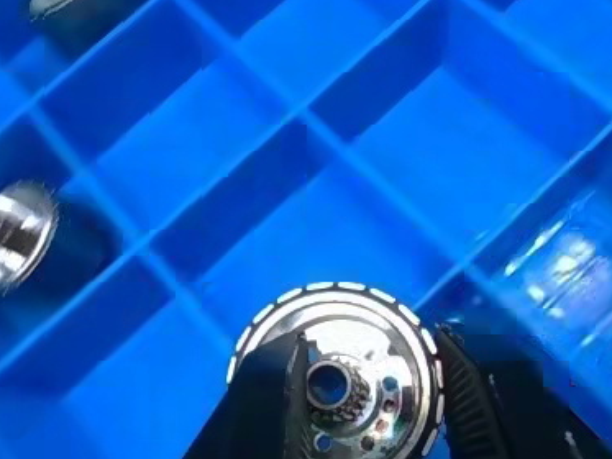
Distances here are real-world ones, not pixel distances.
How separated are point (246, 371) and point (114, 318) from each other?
0.308 feet

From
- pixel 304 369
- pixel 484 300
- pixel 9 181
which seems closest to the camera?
pixel 304 369

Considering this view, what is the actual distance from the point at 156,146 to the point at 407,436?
5.41 inches

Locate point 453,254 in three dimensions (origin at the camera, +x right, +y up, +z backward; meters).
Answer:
(0.034, -0.006, -0.150)

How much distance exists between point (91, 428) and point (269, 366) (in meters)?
0.107

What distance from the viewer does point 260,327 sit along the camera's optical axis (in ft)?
0.360

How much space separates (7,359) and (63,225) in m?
0.038

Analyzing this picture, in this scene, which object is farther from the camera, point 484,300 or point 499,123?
point 499,123

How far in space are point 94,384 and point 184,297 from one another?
0.140 feet

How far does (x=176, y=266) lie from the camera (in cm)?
17.3

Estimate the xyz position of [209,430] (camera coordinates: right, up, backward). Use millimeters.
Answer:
(-11, -24, -75)

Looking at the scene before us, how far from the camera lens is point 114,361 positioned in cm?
17.9

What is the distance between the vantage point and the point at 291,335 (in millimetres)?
98

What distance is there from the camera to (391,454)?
0.098m

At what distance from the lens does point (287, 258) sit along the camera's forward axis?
7.20 inches

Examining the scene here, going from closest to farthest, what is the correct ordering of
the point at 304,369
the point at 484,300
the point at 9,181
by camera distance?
the point at 304,369 < the point at 484,300 < the point at 9,181

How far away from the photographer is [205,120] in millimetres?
207

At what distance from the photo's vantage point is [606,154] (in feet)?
0.524

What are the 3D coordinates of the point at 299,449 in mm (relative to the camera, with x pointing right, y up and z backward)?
(-1, -29, -82)

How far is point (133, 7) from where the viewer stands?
204mm

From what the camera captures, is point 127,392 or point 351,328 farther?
point 127,392

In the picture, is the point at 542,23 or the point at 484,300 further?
the point at 542,23
